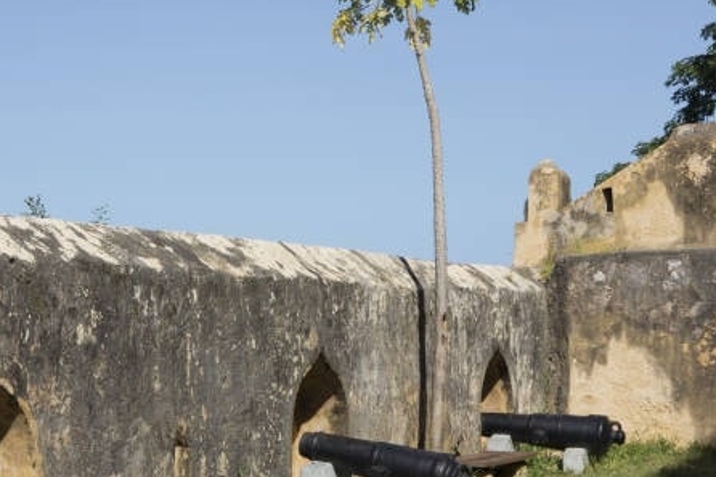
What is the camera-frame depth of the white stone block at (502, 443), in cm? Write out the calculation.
Edge pixels: (485, 446), (515, 446)
Real size across the line of sight: about 31.1 cm
Size in pixels = 515 - 485 = 30 px
Focal length: about 1380 px
Distance from the camera = focal length * real size / size in pixels = 1380 * 31.1 / 30 = 1430.6 cm
